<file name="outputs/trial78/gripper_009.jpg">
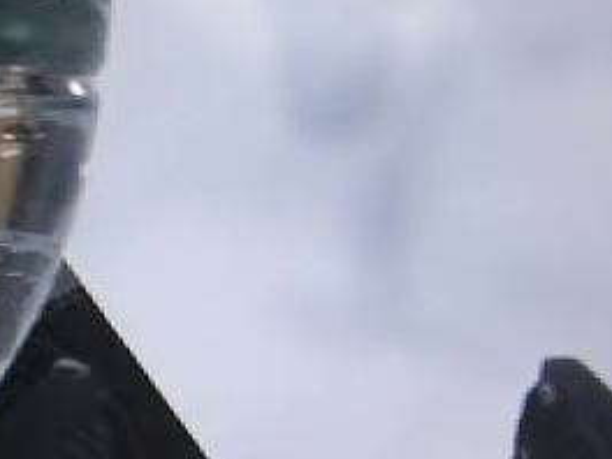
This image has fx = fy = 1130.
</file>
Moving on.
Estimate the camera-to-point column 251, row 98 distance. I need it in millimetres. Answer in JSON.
{"value_mm": 388}
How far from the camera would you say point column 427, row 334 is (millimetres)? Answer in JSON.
{"value_mm": 368}
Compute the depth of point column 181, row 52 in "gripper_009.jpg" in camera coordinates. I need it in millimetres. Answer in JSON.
{"value_mm": 396}
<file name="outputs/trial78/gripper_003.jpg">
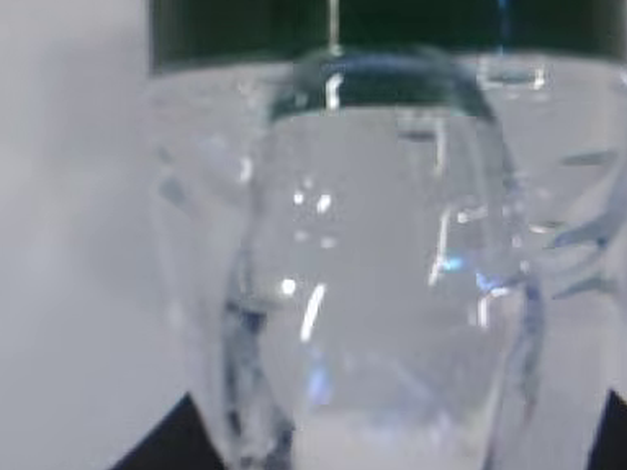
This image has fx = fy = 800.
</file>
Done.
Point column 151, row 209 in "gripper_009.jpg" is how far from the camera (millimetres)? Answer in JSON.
{"value_mm": 396}
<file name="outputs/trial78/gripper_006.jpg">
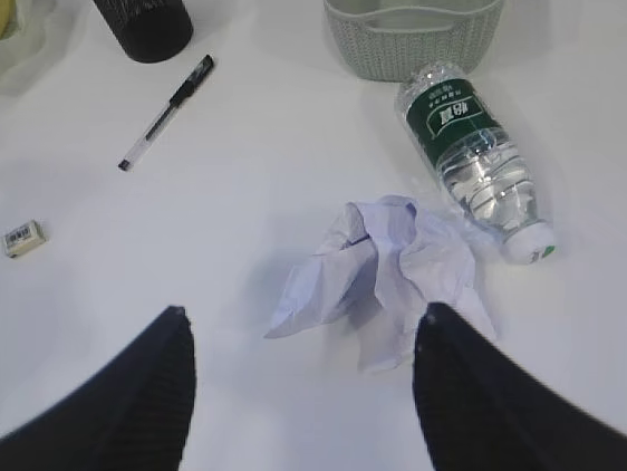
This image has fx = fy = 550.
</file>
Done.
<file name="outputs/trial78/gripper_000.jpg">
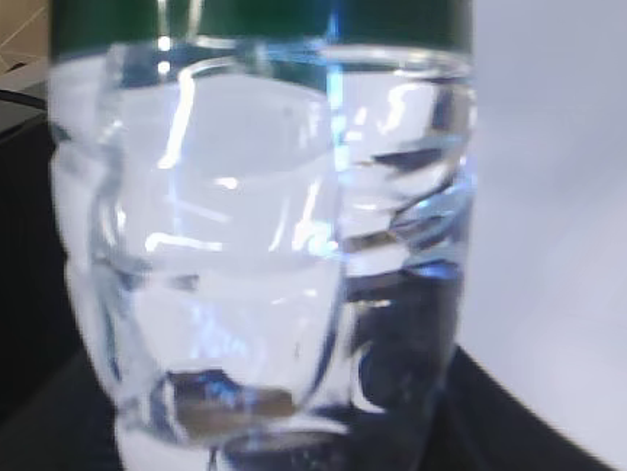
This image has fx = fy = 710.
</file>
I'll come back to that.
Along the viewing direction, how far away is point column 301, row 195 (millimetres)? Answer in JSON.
{"value_mm": 77}
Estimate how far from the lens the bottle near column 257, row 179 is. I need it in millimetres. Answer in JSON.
{"value_mm": 76}
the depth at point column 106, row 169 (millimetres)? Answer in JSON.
{"value_mm": 75}
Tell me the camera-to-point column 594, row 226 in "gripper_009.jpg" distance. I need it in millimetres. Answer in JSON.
{"value_mm": 356}
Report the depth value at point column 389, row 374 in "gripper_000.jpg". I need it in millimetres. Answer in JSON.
{"value_mm": 85}
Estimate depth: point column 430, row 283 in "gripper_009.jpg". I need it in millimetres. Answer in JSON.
{"value_mm": 369}
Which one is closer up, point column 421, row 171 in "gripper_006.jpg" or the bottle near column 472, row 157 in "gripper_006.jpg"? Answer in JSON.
{"value": "bottle near column 472, row 157 in \"gripper_006.jpg\""}
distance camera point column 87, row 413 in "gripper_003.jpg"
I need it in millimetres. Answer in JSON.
{"value_mm": 195}
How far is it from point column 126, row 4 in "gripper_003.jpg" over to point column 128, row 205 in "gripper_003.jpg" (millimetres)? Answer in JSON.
{"value_mm": 44}
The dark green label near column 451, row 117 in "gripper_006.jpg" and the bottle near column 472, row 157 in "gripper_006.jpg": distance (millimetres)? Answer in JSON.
{"value_mm": 36}
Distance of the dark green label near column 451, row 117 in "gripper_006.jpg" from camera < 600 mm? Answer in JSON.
{"value": true}
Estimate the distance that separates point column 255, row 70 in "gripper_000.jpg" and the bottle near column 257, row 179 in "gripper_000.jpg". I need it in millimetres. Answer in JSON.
{"value_mm": 12}
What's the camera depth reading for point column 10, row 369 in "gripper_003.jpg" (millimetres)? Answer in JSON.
{"value_mm": 194}
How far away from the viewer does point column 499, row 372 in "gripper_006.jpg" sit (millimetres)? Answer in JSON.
{"value_mm": 90}
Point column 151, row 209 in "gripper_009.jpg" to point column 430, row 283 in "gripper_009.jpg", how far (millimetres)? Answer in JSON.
{"value_mm": 101}
